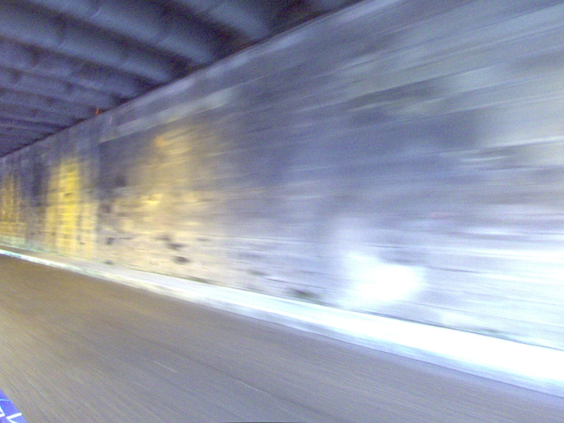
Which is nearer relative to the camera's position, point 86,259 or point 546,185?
point 546,185

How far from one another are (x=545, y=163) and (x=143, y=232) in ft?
24.6

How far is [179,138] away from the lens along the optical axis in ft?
24.1

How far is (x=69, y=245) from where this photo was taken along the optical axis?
1110cm

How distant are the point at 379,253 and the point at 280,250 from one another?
159cm

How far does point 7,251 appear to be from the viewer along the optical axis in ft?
44.7

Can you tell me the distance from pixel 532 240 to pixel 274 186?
338 cm

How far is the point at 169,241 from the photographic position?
24.8 ft

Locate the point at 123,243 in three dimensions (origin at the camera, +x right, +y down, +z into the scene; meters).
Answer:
(-4.05, 0.78, 8.82)

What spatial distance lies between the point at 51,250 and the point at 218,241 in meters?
9.06

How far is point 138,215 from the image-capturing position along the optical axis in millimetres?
8283

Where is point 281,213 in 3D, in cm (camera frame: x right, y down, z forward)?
(-2, 3, 558)

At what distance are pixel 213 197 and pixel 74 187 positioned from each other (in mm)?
6934

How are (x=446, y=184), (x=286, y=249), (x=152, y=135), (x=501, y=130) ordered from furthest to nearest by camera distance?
(x=152, y=135) → (x=286, y=249) → (x=446, y=184) → (x=501, y=130)

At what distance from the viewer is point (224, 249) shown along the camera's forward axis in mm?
6365

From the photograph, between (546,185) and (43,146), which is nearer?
(546,185)

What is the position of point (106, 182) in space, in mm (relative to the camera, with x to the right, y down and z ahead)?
(-4826, -781, 9434)

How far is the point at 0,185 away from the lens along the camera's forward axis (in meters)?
17.1

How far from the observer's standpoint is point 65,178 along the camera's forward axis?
37.6 feet

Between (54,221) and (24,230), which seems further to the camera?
(24,230)

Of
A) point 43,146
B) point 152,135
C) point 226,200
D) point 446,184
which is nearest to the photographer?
point 446,184

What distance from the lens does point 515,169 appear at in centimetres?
368

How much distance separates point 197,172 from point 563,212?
561cm
